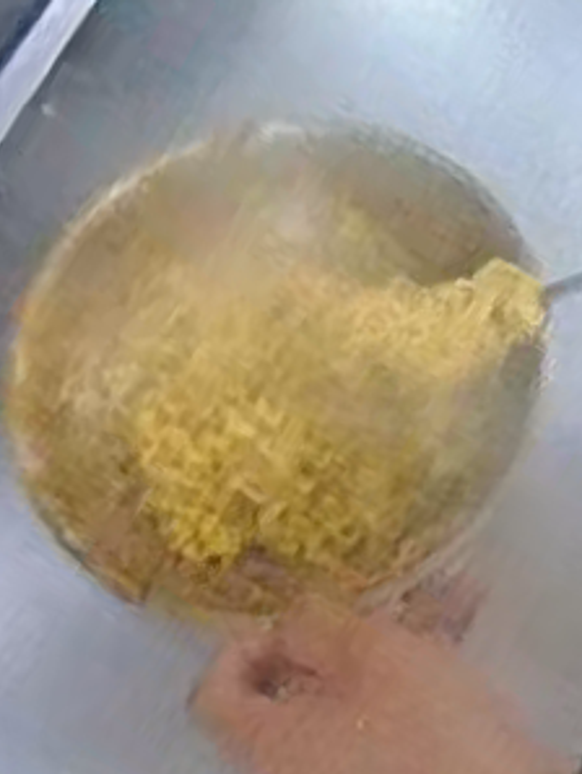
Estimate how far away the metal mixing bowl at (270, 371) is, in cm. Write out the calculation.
Opposite edges: (8, 371), (543, 371)
Physical span ~ 19.6 cm
Apparent span = 543 - 8 = 535 px
Focal length ~ 1460 px
Distance = focal length * physical span / apparent span = 1460 * 19.6 / 535 = 53.5 cm
